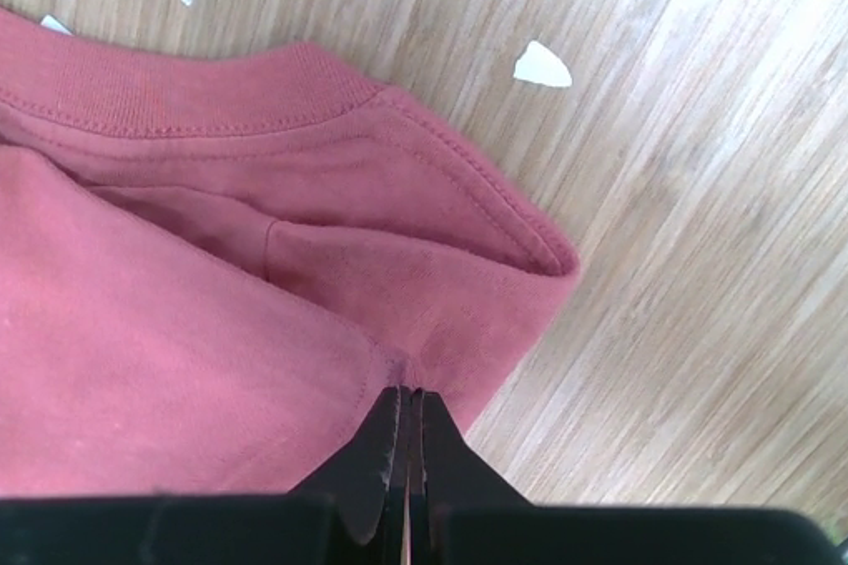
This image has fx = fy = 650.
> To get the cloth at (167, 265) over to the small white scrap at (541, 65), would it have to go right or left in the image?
right
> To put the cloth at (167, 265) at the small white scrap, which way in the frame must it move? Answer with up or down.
up
